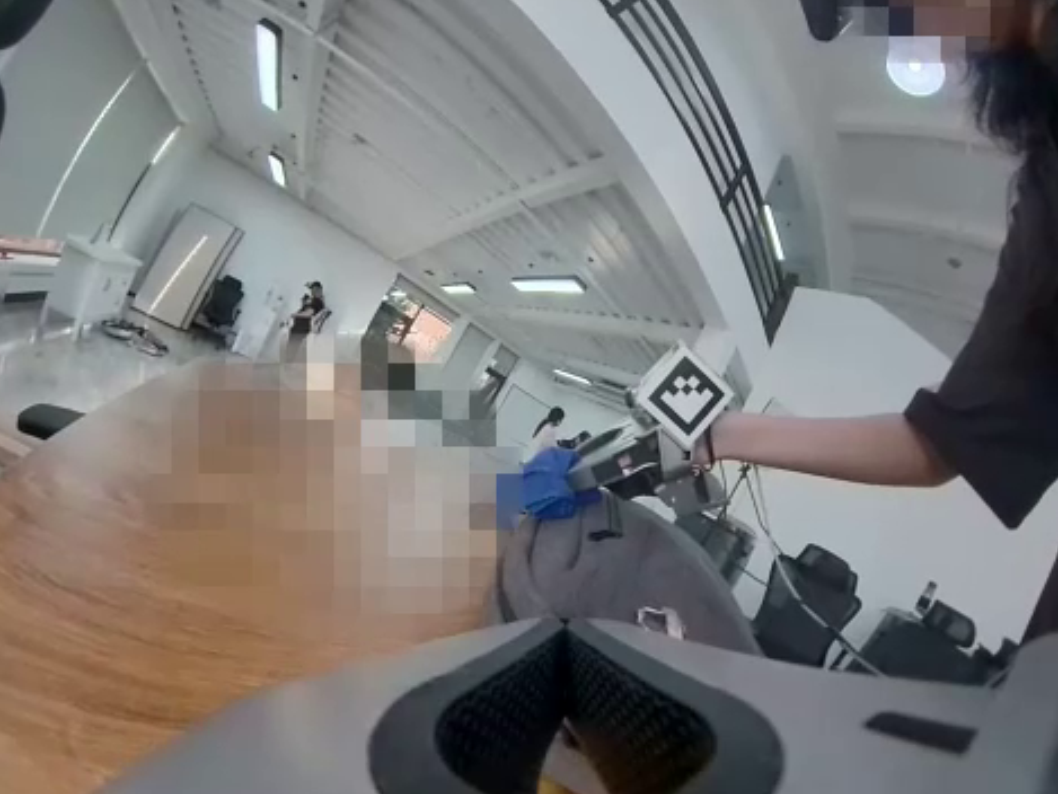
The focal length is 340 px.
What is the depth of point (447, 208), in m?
3.05
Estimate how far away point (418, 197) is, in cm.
299.4
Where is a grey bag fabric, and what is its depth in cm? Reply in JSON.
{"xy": [562, 574], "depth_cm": 23.5}
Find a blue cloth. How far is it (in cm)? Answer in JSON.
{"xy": [547, 488], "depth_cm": 31.6}
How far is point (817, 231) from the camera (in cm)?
304.2
